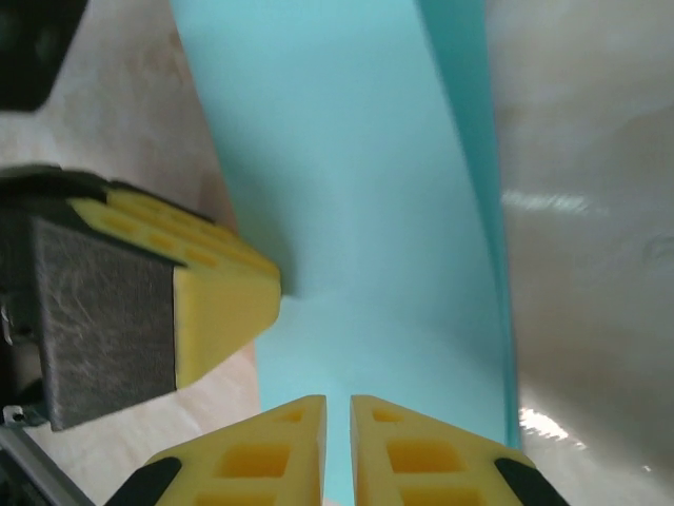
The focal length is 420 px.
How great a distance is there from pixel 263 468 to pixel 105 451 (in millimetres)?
246

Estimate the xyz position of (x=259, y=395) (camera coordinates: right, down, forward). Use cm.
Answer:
(-3.0, 5.4, 16.1)

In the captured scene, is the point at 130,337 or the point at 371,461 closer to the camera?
the point at 371,461

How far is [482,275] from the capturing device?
4.14 inches

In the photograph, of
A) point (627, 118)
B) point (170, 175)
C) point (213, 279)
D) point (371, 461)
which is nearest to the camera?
point (371, 461)

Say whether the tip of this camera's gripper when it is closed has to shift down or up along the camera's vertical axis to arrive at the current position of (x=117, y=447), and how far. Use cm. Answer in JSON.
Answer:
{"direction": "down", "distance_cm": 7.9}

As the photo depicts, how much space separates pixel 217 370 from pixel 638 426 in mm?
147

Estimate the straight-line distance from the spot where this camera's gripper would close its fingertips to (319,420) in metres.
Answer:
0.017

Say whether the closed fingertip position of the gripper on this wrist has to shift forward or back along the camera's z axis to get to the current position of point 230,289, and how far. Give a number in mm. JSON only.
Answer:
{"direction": "forward", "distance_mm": 19}

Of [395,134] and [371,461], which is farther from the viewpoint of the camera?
[395,134]

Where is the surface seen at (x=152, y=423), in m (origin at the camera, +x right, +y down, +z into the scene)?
(-0.098, 0.088, 0.218)

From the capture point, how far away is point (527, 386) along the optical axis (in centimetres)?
10.2

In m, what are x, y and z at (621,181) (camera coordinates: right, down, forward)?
(0.059, -0.016, 0.086)

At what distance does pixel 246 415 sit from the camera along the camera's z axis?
169 mm

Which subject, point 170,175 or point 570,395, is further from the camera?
point 170,175

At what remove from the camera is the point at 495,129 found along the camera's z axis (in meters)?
0.099

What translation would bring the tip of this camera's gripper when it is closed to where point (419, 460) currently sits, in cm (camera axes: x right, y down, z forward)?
(1.4, 0.0, -2.2)

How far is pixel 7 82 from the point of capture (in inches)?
3.72

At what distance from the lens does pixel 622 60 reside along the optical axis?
8.3 cm

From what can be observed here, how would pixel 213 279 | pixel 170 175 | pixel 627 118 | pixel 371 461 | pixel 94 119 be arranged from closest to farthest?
pixel 371 461 < pixel 627 118 < pixel 213 279 < pixel 170 175 < pixel 94 119

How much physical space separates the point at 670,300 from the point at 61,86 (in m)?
0.287

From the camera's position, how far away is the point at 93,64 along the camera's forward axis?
0.677 feet

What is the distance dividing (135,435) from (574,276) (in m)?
0.237

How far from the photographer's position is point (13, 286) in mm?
92

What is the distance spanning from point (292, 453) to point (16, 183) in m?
0.107

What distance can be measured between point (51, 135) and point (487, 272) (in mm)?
265

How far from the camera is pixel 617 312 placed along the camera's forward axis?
8.9 centimetres
